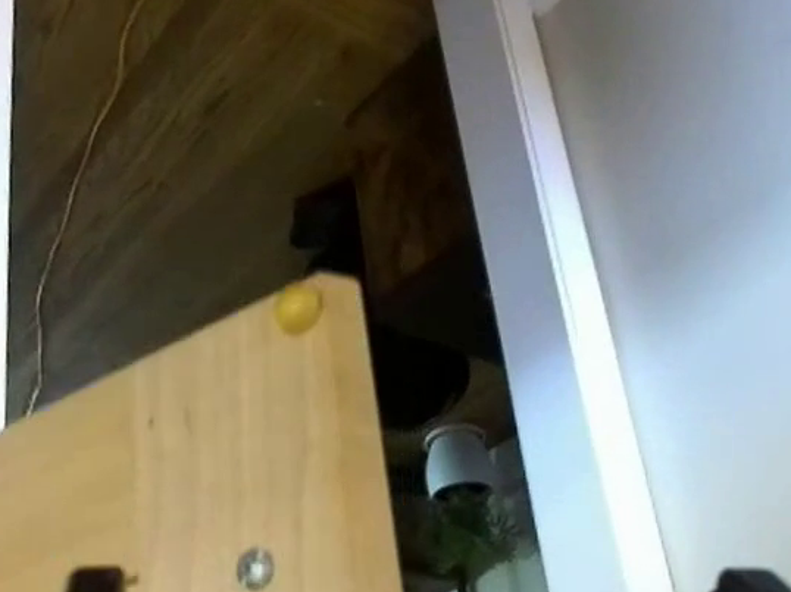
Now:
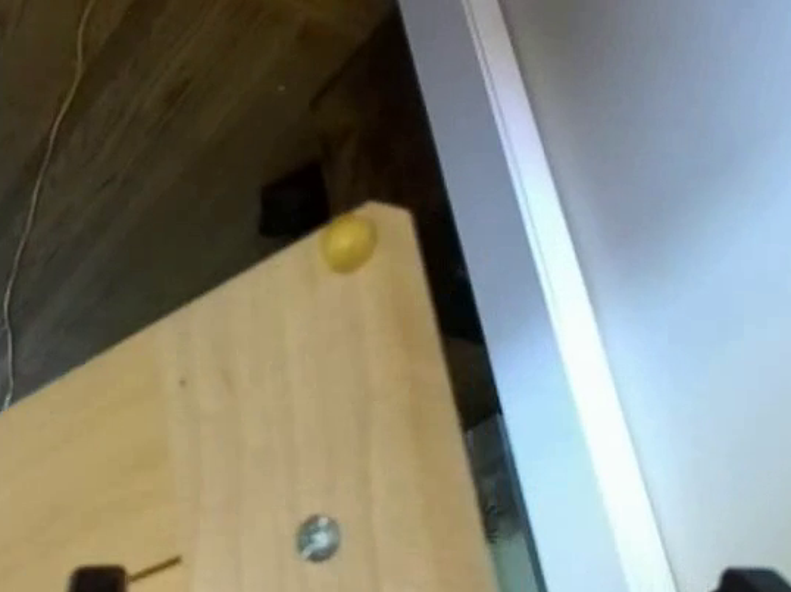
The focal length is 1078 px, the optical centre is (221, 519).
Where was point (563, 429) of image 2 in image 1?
[574, 455]
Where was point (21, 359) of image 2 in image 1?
[50, 355]
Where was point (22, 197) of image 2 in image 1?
[57, 196]
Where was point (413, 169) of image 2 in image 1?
[444, 190]
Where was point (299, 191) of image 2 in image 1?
[334, 204]
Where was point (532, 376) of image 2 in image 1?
[548, 395]
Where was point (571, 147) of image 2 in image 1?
[599, 176]
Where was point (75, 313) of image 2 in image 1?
[104, 312]
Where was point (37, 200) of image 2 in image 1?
[72, 200]
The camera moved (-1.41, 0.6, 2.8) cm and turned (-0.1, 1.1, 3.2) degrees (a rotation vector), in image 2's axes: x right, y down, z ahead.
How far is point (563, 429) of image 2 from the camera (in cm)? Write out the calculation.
Same point in image 1: (574, 455)
Lens distortion: small
Corrected for the turn = (574, 455) rotated by (0.1, -1.1, -3.2) degrees = (547, 435)
Parallax in x = 547 − 563 = -16 px
Pixels from centre = 547 − 221 = 326 px
Depth = (focal length × move right − pixels from centre × move ahead) ÷ parallax = (1078 × (-1.41) − 326 × 2.8) ÷ (-16) = (-1519.98 − 912.8) ÷ (-16) = -2432.78 ÷ (-16) = 152.0 cm
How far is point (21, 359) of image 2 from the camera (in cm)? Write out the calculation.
Same point in image 1: (50, 355)
Lens distortion: small
Corrected for the turn = (50, 355) rotated by (0.1, -1.1, -3.2) degrees = (20, 363)
Parallax in y = 363 − 359 = 4 px, too small to triangulate
Depth by eye ≈ 314.0 cm
